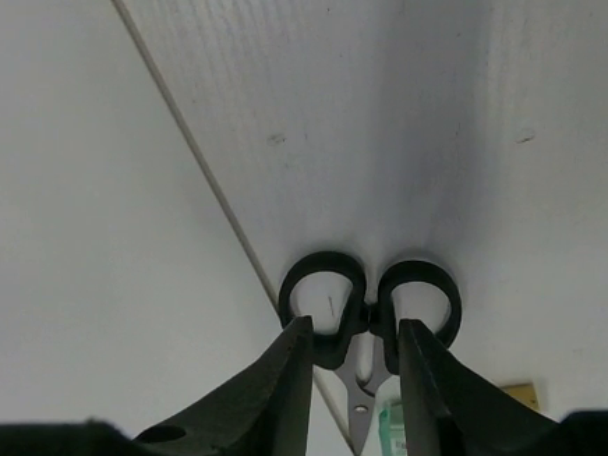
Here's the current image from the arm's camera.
pixel column 115, row 71 camera range:
0.138 m.
pixel column 161, row 297 to pixel column 78, row 29 straight line:
0.088 m.
dist pixel column 115, row 71 to pixel column 370, row 350:
0.119 m.
camera depth of pixel column 128, row 89:
0.141 m.
farther-by pixel column 161, row 297 vs pixel column 78, row 29:
0.055 m.
Euclidean pixel column 437, row 329–pixel column 128, row 89:
0.118 m.
camera depth of pixel column 370, row 350:
0.192 m.
